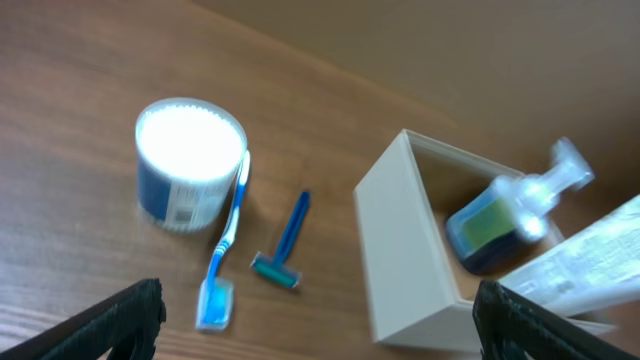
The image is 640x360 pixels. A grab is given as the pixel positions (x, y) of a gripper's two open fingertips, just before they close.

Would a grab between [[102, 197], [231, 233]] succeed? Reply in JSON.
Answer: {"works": false, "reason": "slips"}

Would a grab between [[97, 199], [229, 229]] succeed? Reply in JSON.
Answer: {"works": false, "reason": "slips"}

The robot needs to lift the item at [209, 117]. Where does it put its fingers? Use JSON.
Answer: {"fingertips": [[129, 150], [244, 174]]}

